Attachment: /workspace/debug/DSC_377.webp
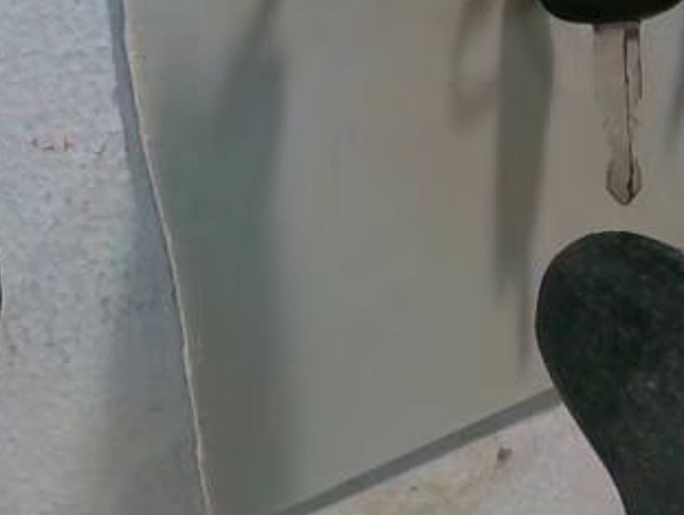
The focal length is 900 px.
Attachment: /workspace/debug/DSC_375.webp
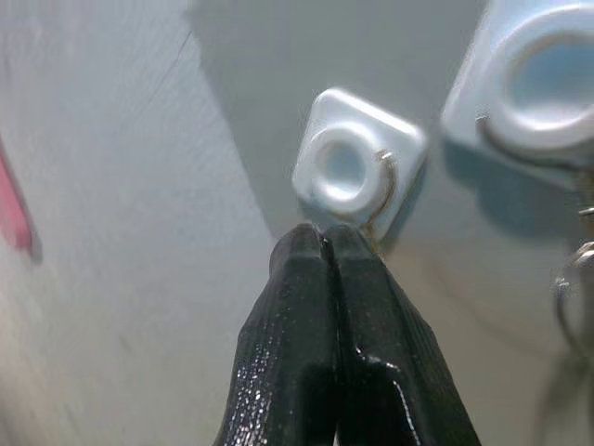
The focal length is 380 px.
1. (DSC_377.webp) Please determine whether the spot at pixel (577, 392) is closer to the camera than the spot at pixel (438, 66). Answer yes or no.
Yes.
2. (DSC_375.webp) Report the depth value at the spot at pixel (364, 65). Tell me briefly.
Somewhere near 10.5 cm.
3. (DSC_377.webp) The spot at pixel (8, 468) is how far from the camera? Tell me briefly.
About 19.7 cm from the camera.
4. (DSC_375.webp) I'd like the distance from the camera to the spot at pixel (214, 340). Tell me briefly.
It's 21.5 cm away.
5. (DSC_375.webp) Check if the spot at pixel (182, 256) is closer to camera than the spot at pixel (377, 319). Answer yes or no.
No.
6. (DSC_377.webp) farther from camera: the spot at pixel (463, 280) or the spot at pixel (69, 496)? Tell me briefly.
It would be the spot at pixel (463, 280).
